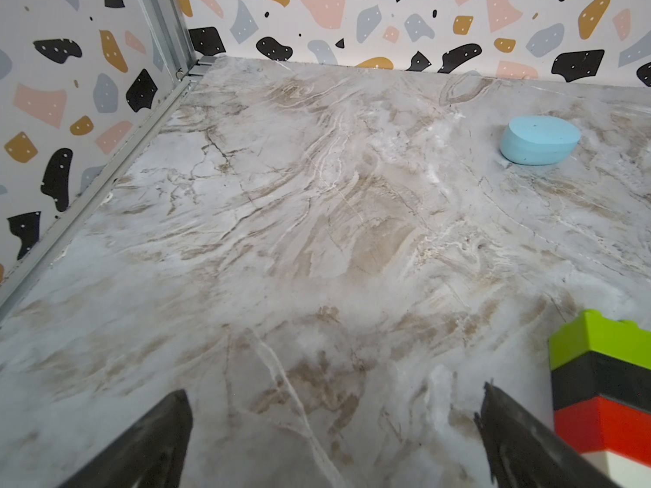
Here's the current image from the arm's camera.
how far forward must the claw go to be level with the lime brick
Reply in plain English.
Ignoring sideways offset, the lime brick is ahead of the fingertips along the gripper's axis by 1.6 inches.
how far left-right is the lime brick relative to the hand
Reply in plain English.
Lining my fingers up with the lime brick takes a sideways move of 5.1 inches right.
